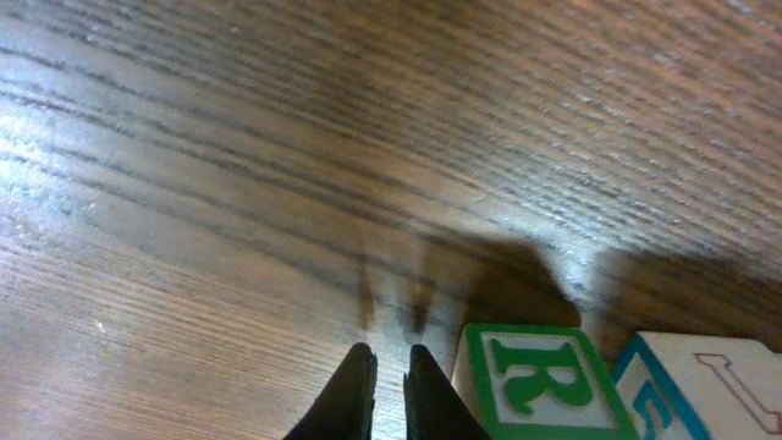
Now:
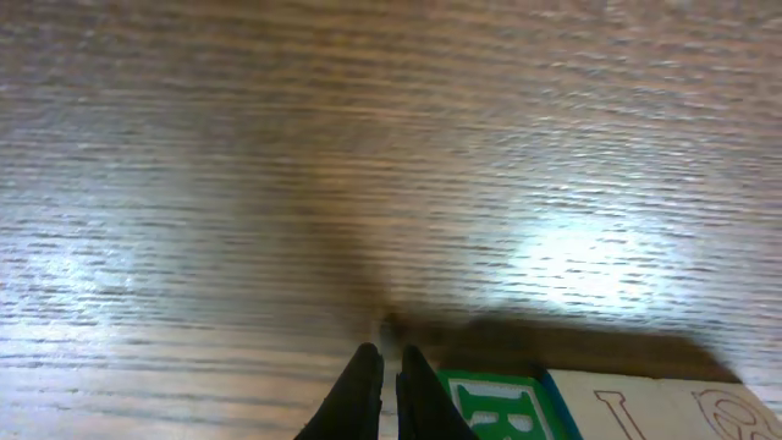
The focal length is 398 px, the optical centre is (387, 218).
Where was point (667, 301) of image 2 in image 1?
out of view
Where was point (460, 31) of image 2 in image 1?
out of view
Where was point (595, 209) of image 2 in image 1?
out of view
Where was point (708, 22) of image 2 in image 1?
out of view
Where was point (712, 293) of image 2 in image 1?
out of view
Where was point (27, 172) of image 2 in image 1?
out of view
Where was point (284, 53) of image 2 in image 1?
out of view
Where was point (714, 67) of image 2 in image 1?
out of view
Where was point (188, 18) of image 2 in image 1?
out of view
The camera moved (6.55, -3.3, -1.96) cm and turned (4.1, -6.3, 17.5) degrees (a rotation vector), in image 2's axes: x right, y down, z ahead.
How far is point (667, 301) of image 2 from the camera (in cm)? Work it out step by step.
Match in image 1: out of view, so can't triangulate
Depth ~ 9.6 cm
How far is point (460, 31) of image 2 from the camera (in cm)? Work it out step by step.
Match in image 1: out of view, so can't triangulate
Depth ~ 6.9 cm
